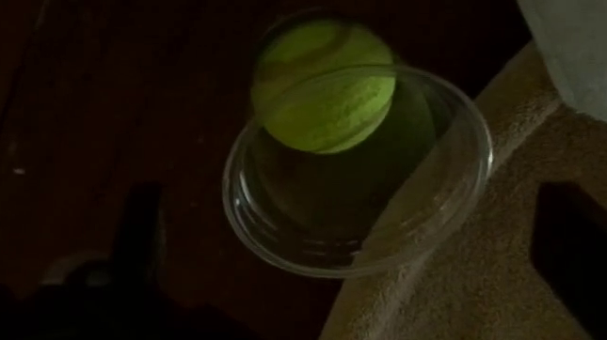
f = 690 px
What is the depth value of the yellow-green tennis ball at [321, 121]? -> 0.276 m
How much jaw opening does the yellow-green tennis ball at [321, 121] require? -> 0.057 m
